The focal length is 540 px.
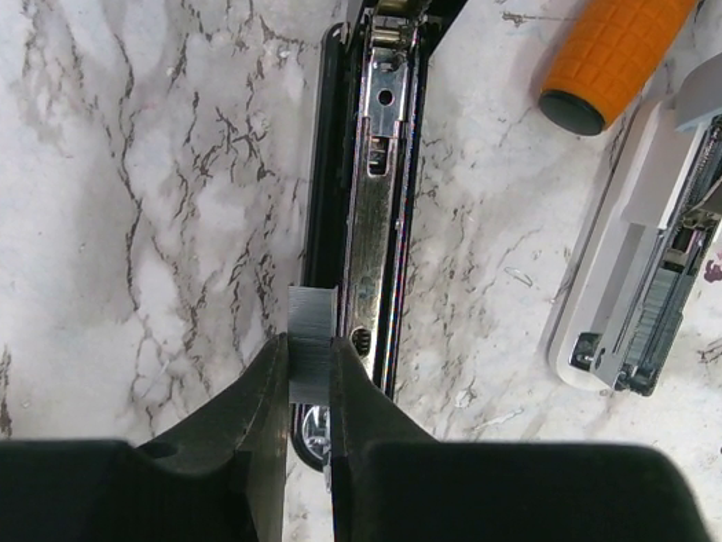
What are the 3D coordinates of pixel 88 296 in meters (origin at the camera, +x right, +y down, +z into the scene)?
(-0.091, 0.008, 0.175)

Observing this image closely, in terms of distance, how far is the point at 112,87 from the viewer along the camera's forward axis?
16.1 cm

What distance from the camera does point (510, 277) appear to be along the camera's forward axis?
19.6 centimetres

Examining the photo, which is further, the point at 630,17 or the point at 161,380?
the point at 161,380

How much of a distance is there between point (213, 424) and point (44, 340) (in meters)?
0.12

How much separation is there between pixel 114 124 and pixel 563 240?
15.6cm

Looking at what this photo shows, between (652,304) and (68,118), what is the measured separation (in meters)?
0.20

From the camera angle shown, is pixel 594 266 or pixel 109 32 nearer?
pixel 109 32

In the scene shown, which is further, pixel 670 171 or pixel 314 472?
pixel 314 472

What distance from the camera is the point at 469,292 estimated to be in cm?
19.5

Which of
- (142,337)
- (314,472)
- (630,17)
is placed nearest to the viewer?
(630,17)

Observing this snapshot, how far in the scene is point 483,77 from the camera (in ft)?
0.58

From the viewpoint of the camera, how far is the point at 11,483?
3.2 cm

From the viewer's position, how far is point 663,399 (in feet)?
0.72

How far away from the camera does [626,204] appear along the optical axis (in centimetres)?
18.5

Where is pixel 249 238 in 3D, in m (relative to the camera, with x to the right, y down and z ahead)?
(-0.037, -0.011, 0.179)

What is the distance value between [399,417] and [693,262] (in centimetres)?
13.4

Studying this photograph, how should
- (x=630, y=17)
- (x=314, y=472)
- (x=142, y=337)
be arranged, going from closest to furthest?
(x=630, y=17), (x=142, y=337), (x=314, y=472)

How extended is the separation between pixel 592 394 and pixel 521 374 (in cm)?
3.2

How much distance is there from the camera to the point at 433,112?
0.18 metres

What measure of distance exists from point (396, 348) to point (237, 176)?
0.08 metres

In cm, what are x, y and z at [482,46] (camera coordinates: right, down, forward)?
(3.9, -7.2, 17.5)

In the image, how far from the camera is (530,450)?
0.04 m
